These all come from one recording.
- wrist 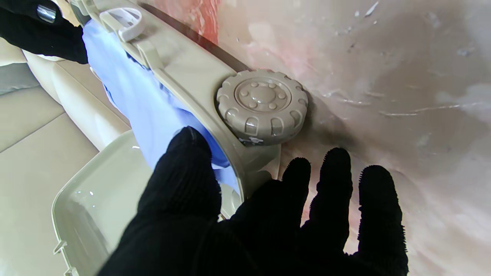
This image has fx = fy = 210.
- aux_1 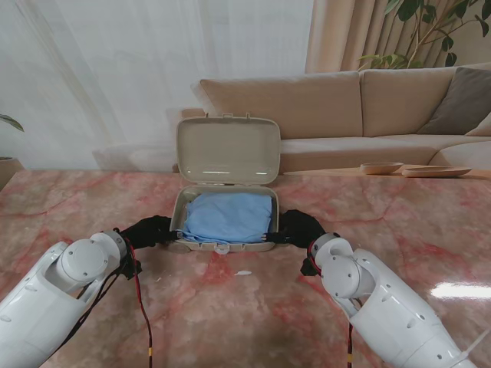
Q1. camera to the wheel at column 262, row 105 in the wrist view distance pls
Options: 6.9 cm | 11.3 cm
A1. 11.3 cm

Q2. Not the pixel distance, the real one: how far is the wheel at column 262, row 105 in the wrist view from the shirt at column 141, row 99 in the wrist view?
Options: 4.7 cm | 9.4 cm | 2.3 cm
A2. 9.4 cm

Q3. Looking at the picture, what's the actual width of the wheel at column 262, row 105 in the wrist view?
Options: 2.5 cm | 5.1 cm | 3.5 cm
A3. 5.1 cm

